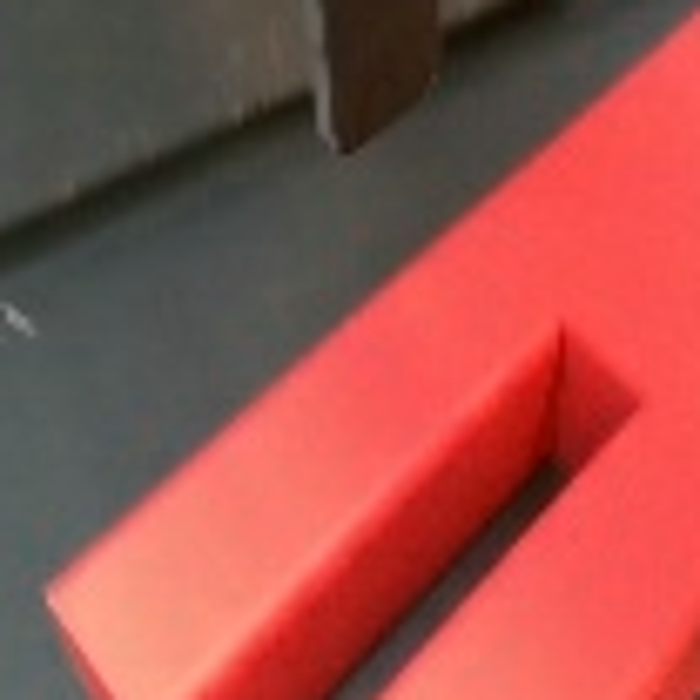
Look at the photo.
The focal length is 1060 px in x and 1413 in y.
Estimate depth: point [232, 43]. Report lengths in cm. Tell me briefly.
The camera is separated from point [232, 43] by 21.2 centimetres.
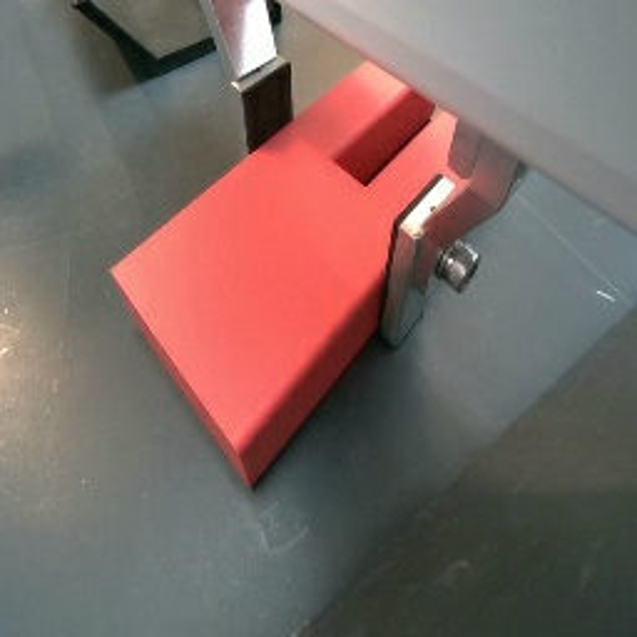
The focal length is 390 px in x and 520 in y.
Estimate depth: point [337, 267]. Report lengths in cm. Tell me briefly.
The camera is separated from point [337, 267] by 12.6 centimetres.
